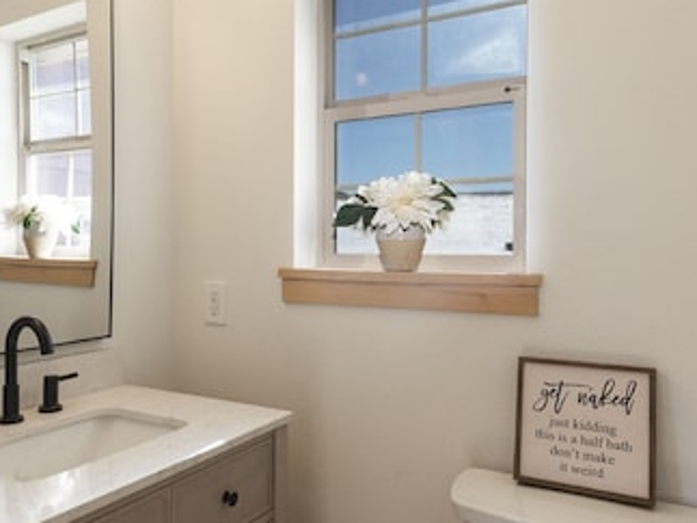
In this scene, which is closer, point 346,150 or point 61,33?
point 61,33

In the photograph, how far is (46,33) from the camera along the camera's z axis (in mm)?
1451

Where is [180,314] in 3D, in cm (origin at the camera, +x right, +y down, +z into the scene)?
(-54, 16, 188)

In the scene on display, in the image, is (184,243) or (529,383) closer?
(529,383)

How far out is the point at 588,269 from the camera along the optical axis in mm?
1378

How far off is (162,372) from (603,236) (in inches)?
50.3

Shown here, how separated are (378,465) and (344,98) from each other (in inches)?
40.1

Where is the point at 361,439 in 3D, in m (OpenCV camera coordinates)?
(0.03, 0.46, 1.61)

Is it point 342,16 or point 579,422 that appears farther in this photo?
point 342,16

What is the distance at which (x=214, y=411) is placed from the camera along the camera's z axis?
1.45 m

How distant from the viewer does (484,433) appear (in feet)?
4.84

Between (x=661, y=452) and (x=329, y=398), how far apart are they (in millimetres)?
760

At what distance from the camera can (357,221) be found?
1571mm

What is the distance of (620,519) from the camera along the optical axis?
48.5 inches

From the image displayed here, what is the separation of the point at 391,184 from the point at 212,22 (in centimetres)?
78

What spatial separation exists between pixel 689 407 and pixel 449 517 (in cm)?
58

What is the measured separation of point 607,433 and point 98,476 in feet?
3.32

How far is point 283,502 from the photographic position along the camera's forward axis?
1.46 meters

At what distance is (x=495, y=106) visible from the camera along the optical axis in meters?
1.59

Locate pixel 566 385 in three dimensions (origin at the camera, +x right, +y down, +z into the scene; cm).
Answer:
(46, 26, 138)

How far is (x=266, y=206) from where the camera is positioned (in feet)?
5.65
